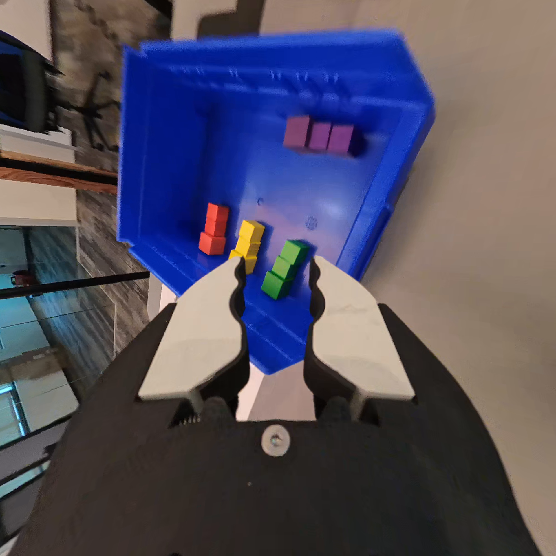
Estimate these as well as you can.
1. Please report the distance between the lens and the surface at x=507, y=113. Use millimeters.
It's 156 millimeters away.
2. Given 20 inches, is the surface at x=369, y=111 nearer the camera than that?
Yes.
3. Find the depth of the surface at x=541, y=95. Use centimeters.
Maybe 14.6 centimeters.
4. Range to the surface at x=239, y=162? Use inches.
The depth is 11.8 inches.
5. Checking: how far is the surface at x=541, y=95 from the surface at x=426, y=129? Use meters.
Around 0.071 meters.
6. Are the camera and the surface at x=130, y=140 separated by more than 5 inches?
Yes.
